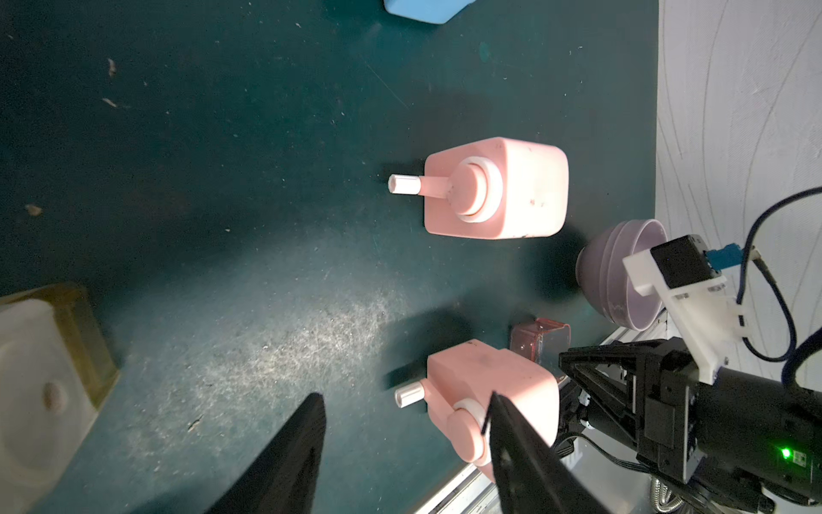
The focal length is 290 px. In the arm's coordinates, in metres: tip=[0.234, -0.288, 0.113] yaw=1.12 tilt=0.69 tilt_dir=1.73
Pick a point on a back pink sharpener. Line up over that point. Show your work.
Back pink sharpener: pixel (472, 370)
Spot straight below the gripper: (314, 324)
Error right in the image ≈ 0.097 m
Error up in the image ≈ -0.039 m
Image right, in the arm's axes = (cos(yaw), sin(yaw)) = (cos(1.12), sin(1.12)) = (0.436, 0.900)
Image up, in the arm's axes = (-sin(yaw), cos(yaw)) = (-0.900, 0.436)
Move = error right * image right + error up * image up = 0.097 * (0.436, 0.900) + (-0.039) * (-0.900, 0.436) = (0.077, 0.070) m
Target = tip + move = (0.234, -0.288) + (0.077, 0.070) = (0.311, -0.218) m
Length of the move = sqrt(0.077^2 + 0.070^2) = 0.104 m
Already lined up (within 0.02 m)? 0.104 >= 0.02, so no
